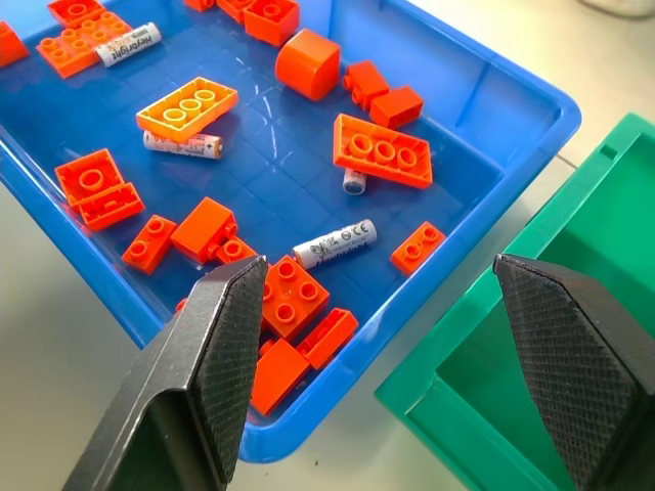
how far away is the surface at <553, 107> from the camera in this shot
A) 10.5 cm
B) 44.5 cm
C) 21.6 cm
C
distance from camera to the surface at <273, 89>?
A) 3.8 cm
B) 28.6 cm
C) 14.6 cm
D) 7.5 cm
B
The surface at <557, 281> vs the surface at <60, 341>: is the first one farther from the camera?
A) Yes
B) No
B
does the surface at <258, 211> sit further than 13 cm away from the lens
A) Yes
B) No
A
The surface at <608, 428> nearer to the lens than the surface at <309, 19>?
A) No
B) Yes
B
